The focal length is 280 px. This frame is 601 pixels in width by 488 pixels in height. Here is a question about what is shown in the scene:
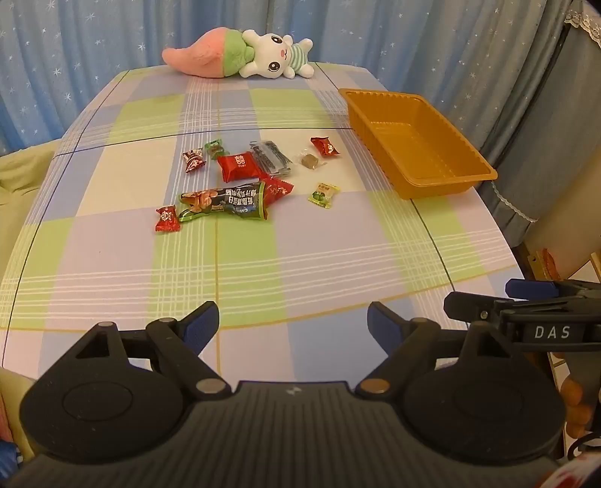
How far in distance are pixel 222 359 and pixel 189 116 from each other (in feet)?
1.48

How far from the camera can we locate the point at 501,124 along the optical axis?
1033 mm

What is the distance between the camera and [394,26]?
75.0cm

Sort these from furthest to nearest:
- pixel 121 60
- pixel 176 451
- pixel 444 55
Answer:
pixel 444 55, pixel 121 60, pixel 176 451

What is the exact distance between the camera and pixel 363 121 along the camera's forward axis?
1.384 feet

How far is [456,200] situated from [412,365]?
0.46m

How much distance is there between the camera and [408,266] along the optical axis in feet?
1.11

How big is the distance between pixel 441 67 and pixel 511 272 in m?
0.85

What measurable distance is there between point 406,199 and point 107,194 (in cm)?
46.2

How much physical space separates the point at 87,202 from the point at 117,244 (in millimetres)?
113

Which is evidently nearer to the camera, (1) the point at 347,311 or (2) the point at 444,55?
(1) the point at 347,311

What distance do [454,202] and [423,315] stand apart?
0.23 metres

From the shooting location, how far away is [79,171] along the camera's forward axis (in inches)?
14.92

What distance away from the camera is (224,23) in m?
0.70

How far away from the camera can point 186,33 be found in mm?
672

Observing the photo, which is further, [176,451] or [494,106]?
[494,106]

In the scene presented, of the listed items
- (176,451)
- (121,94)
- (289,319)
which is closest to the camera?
(176,451)

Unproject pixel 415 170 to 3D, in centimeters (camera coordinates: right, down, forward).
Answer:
(21.8, -12.1, 46.2)

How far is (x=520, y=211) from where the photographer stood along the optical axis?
108.1cm

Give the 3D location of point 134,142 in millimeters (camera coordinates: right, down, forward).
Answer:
(-290, -174, 433)

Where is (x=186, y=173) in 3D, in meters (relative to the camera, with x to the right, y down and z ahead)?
(-0.163, -0.097, 0.397)

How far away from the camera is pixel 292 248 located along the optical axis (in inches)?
13.34

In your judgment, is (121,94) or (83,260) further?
(121,94)
